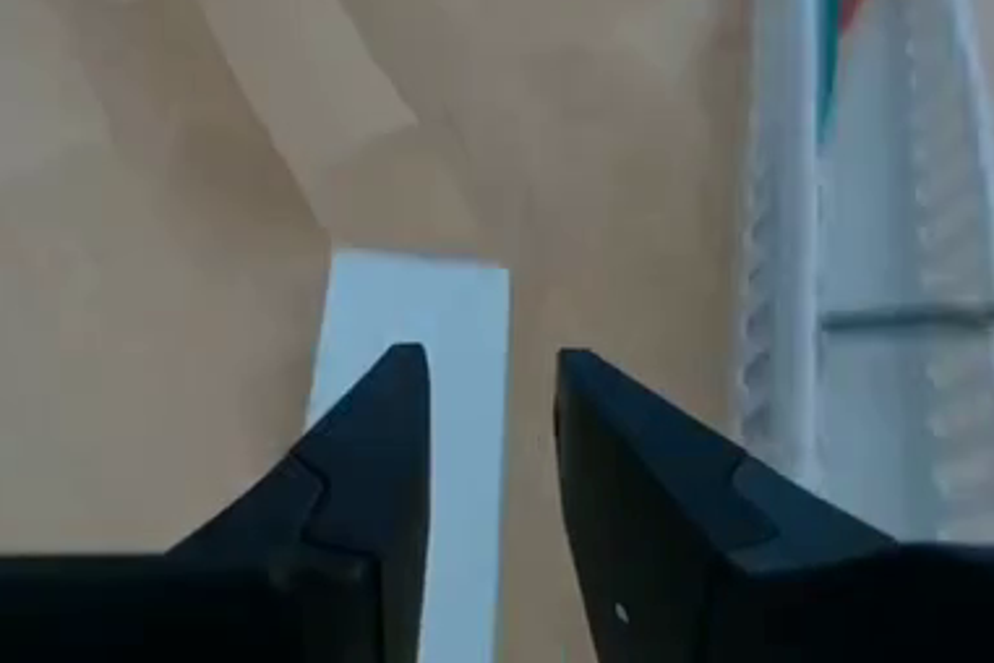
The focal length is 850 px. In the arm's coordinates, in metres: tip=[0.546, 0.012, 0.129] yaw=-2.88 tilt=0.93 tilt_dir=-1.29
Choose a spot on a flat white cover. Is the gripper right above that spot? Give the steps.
Flat white cover: pixel (463, 437)
Spot straight below the gripper: (457, 572)
Gap right in the image ≈ 0.003 m
Gap up in the image ≈ 0.033 m
Image right, in the arm's axes = (cos(yaw), sin(yaw)) = (cos(-2.88), sin(-2.88)) = (-0.966, -0.259)
Image up, in the arm's axes = (-sin(yaw), cos(yaw)) = (0.259, -0.966)
Move = gap right · image right + gap up · image up = 0.003 · (-0.966, -0.259) + 0.033 · (0.259, -0.966) = (0.006, -0.033) m
New position = tip + move = (0.546, 0.012) + (0.006, -0.033) = (0.552, -0.021) m
Length of the move = √(0.006² + (-0.033)²) = 0.034 m
Lined up (within 0.02 m)? 0.034 ≥ 0.02, so no
